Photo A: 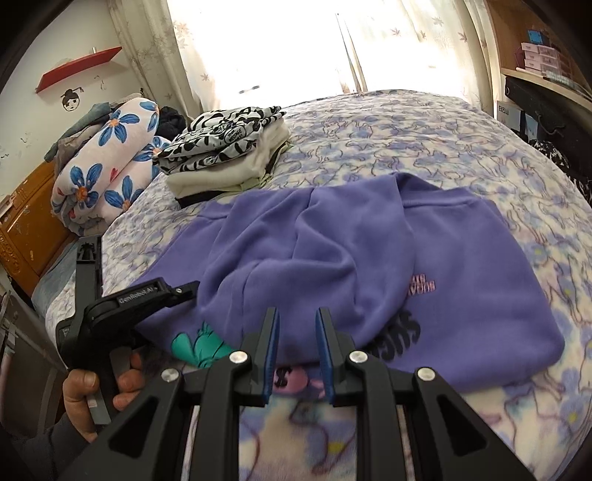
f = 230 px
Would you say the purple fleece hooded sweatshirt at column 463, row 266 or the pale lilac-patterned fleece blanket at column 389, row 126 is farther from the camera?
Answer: pale lilac-patterned fleece blanket
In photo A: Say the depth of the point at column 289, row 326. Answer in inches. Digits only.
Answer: 6.2
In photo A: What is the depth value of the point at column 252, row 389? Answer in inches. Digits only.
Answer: 2.6
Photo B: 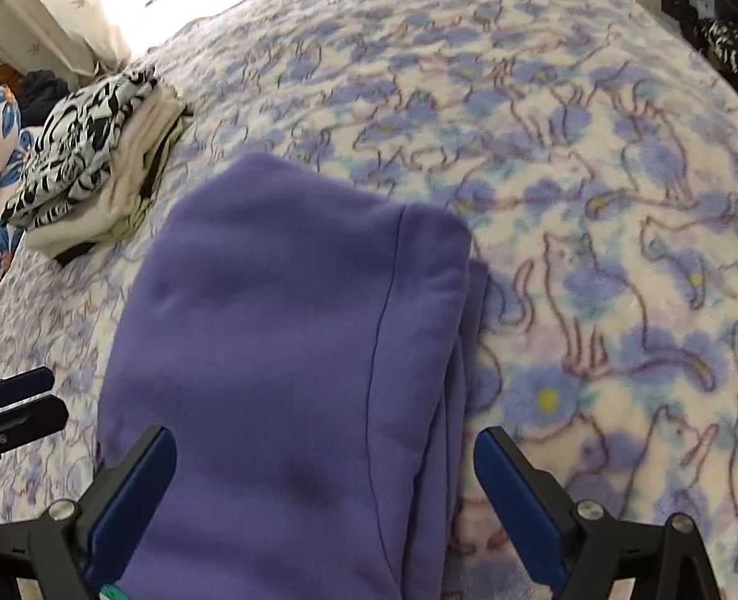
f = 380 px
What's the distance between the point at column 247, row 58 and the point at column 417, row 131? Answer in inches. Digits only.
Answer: 17.1
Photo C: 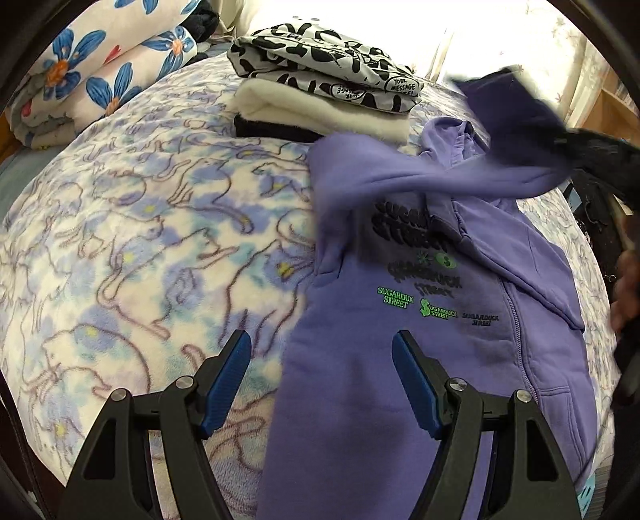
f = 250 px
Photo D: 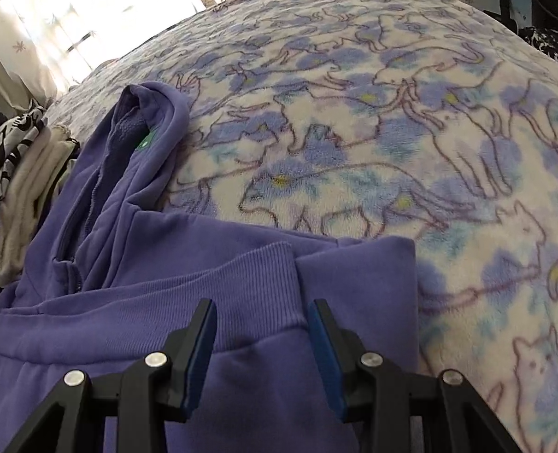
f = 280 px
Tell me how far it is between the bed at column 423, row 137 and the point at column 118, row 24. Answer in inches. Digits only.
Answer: 49.9
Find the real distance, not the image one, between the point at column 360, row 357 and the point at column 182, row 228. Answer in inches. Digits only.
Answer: 6.5
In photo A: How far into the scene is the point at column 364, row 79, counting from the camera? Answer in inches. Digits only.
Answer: 38.4
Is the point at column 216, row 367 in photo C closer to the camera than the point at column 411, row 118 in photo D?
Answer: Yes
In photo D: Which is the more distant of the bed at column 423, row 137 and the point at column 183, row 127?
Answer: point at column 183, row 127
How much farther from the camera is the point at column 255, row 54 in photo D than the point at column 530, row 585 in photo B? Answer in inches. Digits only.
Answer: 8.6
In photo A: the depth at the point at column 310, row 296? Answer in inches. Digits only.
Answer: 6.5
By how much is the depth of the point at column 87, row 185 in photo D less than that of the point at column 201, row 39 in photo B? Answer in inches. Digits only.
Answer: 20.8
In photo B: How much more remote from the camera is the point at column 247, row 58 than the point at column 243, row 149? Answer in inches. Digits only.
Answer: 5.3
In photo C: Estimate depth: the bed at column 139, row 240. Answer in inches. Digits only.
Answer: 7.6
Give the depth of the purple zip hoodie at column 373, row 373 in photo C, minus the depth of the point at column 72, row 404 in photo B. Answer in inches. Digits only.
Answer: -6.9
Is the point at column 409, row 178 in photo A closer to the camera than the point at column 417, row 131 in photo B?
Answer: Yes
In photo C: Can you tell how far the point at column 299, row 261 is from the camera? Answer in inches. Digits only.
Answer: 8.5
